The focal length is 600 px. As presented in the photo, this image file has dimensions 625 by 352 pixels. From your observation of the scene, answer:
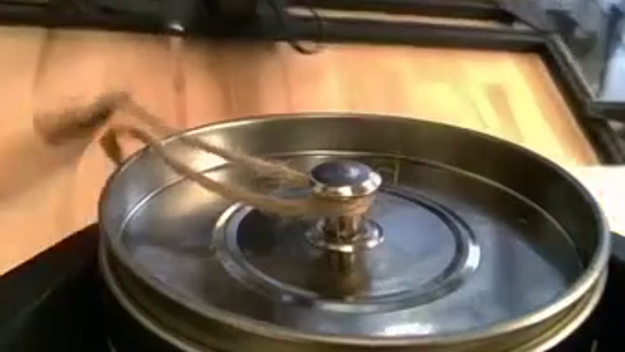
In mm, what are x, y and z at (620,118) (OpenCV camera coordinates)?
(317, -60, 615)

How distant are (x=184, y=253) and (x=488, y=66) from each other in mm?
621

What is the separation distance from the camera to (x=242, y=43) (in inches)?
23.20

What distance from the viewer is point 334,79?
589 millimetres

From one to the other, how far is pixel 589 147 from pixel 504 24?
0.184m

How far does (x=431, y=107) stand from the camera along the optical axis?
59.8cm

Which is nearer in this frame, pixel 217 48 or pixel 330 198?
pixel 330 198

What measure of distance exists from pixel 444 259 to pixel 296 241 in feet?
0.074

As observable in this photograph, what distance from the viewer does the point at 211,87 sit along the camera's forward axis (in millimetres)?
545

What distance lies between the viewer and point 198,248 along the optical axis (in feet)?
0.299

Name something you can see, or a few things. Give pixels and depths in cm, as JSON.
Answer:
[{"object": "squat silvery candle stick holder", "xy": [347, 264], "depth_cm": 8.7}]

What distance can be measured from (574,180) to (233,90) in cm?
47.1

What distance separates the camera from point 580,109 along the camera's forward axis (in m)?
0.632

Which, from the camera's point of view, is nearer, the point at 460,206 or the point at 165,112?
the point at 460,206

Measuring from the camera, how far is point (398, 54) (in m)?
0.635

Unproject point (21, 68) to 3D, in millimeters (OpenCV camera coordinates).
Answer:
(-257, -94, 506)

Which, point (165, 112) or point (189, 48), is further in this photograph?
point (189, 48)

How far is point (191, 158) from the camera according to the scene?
11.0 centimetres
